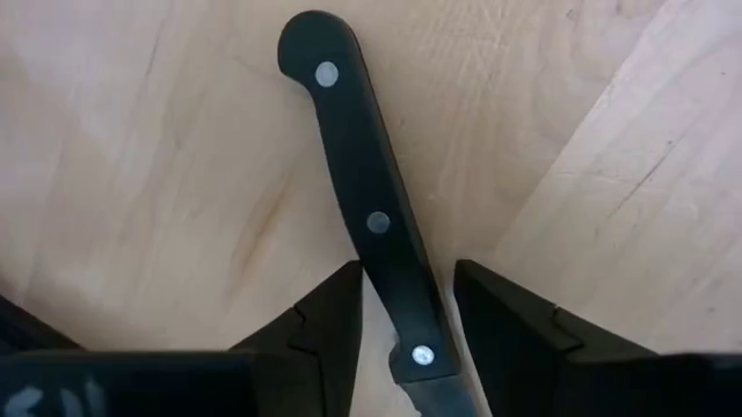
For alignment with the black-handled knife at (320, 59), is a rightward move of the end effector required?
no
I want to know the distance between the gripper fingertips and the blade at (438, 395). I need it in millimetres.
33 mm
